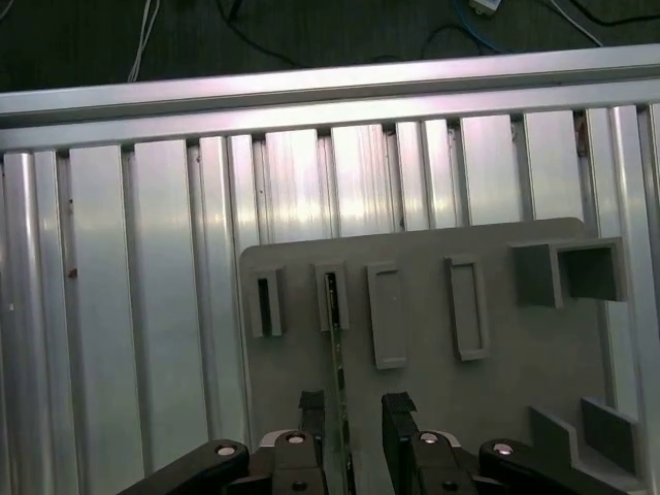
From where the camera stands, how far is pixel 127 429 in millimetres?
242

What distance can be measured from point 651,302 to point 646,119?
0.116 metres

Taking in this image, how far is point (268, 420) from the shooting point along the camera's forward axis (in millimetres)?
236

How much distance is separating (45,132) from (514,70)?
29.0 cm

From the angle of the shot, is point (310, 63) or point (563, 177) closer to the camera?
point (563, 177)

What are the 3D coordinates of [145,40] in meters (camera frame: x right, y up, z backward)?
(-0.491, 0.574, -1.089)

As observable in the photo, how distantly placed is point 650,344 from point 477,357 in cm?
11.6

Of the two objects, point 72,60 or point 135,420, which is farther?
point 72,60

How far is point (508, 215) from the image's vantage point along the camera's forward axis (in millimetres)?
249

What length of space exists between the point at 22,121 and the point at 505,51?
1.186m

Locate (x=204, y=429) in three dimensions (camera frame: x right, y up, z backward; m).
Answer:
(-0.074, -0.105, -0.242)

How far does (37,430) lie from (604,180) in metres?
0.377

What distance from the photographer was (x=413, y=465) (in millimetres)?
104

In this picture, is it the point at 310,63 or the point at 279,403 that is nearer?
the point at 279,403

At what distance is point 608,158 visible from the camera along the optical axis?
0.826 feet

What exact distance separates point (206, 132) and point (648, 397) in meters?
0.314

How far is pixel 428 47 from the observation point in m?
1.100

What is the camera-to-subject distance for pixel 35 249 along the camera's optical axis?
24.6 cm

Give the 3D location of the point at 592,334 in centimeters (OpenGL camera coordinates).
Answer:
(15.7, -4.8, -24.0)

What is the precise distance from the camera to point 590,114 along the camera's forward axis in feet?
0.824

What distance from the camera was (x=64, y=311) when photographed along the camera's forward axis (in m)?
0.245
